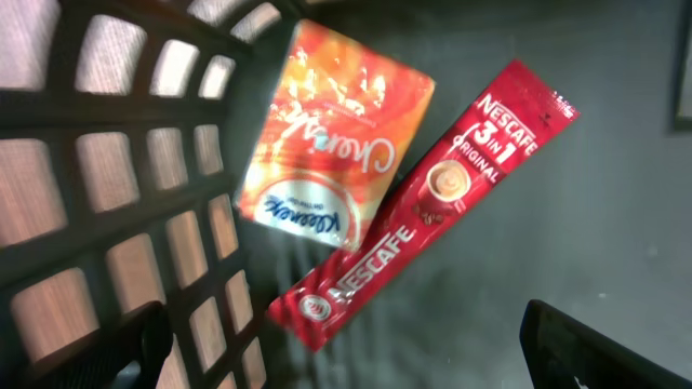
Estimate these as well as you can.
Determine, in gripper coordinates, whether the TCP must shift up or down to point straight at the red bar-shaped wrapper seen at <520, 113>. The gripper should go up.
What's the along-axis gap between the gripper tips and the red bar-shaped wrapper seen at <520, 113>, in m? I'd say 0.067 m.
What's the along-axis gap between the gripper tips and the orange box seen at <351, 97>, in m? I'd say 0.055 m.
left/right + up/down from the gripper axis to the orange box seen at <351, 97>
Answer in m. Go 0.003 m to the right and 0.049 m up.
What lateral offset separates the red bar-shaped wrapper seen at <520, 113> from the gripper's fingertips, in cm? Maybe 6.9 cm to the right.
